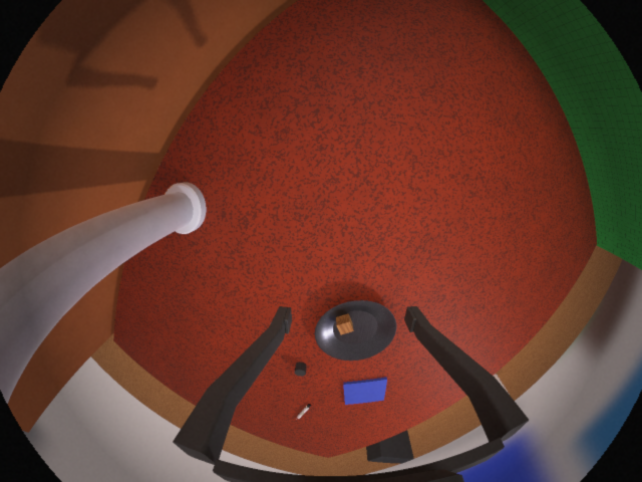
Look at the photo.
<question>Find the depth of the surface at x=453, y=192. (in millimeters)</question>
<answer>320 mm</answer>
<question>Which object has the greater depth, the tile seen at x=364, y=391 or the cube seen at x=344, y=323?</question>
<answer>The tile</answer>
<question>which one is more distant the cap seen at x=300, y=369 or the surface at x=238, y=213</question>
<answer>The cap seen at x=300, y=369</answer>
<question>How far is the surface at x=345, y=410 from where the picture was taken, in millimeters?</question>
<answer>517 mm</answer>
